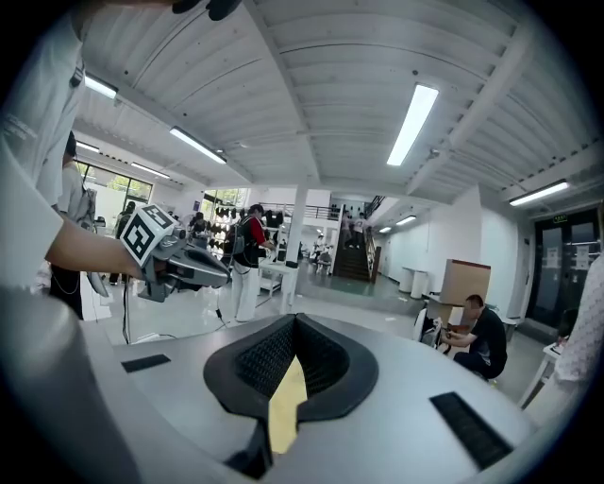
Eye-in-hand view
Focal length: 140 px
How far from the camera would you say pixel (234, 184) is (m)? 4.01
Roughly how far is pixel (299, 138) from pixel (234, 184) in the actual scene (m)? 2.95
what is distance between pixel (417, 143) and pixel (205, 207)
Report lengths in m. 6.26
